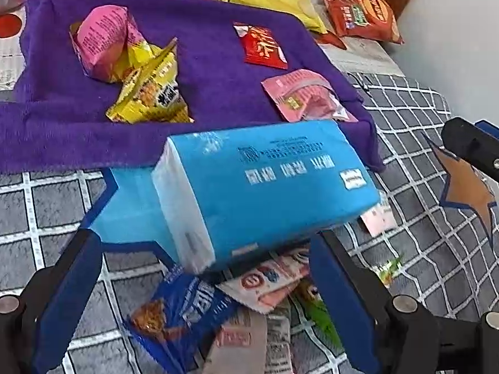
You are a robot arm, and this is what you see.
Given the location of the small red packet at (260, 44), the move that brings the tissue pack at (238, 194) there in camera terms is 4.4 cm right, 14.8 cm up and 18.2 cm forward.
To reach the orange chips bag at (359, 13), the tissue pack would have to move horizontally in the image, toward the right.
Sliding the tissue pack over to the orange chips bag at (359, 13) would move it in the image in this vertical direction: up.
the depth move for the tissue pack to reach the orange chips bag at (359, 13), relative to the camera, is farther
